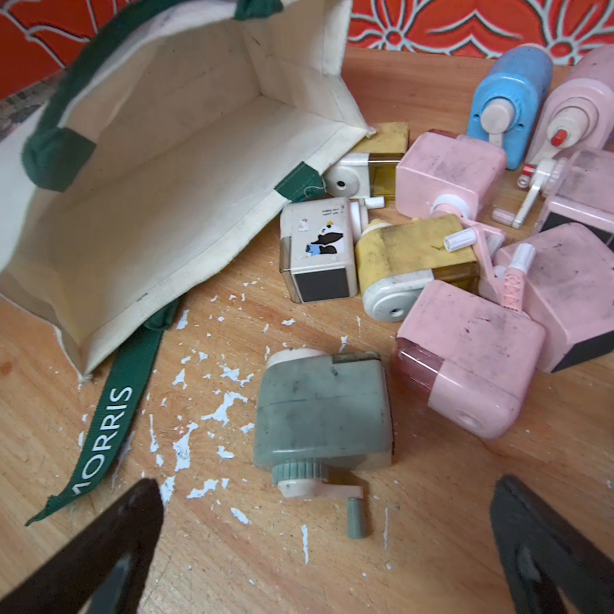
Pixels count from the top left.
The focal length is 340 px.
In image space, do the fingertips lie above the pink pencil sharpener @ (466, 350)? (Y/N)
N.

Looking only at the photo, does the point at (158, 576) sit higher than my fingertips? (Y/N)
N.

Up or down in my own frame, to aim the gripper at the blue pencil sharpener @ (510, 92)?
Move the gripper up.

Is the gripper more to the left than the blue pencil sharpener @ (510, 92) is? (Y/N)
Y.

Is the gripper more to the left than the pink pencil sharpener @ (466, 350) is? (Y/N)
Y.

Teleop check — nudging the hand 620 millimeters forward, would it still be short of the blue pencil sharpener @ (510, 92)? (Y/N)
N.

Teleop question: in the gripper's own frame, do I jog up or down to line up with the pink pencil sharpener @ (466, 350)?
Go down.

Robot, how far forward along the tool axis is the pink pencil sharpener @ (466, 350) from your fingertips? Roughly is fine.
Roughly 11 centimeters ahead of the tips.

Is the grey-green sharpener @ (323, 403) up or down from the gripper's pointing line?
Shift down.

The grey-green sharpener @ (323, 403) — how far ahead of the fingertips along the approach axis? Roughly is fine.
The grey-green sharpener @ (323, 403): 9 centimeters.

